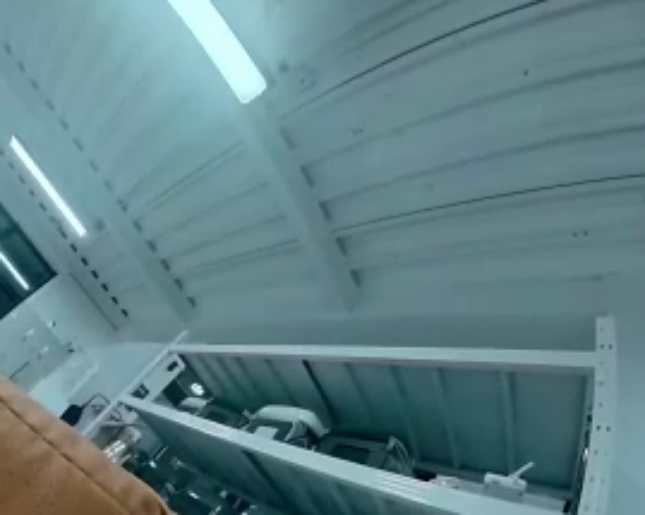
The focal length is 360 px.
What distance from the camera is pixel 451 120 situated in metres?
1.714

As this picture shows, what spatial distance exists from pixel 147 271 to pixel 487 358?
316.8 cm

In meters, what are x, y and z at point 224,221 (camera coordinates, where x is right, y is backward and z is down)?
(-0.709, -2.680, -0.285)

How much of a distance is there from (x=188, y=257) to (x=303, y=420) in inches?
91.90

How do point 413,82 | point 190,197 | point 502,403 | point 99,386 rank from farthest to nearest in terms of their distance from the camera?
point 99,386 → point 190,197 → point 413,82 → point 502,403

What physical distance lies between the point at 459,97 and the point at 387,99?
12.63 inches

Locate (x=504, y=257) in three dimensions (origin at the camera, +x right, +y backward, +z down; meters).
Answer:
(0.932, -1.930, -0.029)

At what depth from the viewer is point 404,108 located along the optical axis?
1777 mm

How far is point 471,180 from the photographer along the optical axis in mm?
1824

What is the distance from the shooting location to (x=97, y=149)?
279.7 centimetres

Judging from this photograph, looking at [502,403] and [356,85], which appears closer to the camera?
[502,403]

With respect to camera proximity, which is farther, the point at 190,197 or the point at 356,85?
the point at 190,197

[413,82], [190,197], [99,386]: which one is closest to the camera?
[413,82]

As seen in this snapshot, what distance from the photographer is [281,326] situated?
3050 mm

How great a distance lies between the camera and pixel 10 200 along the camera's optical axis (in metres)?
3.599

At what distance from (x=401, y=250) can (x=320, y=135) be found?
770mm

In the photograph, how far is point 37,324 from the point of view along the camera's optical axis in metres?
3.338

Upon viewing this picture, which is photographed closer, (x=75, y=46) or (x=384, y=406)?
(x=384, y=406)

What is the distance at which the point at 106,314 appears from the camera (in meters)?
4.256

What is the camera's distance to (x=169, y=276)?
11.346 feet

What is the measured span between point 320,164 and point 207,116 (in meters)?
0.775

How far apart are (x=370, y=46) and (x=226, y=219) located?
1504mm

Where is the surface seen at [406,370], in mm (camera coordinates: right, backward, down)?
(278, -1156, 344)
